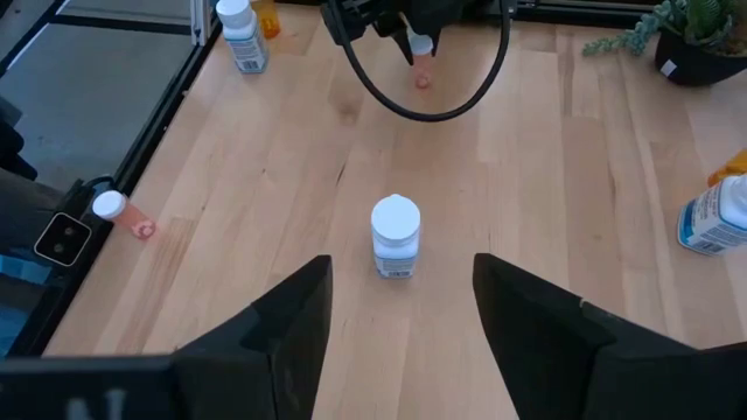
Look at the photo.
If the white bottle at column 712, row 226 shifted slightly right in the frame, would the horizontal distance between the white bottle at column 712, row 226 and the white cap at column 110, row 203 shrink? no
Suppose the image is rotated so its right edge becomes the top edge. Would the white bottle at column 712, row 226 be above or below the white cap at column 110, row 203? above
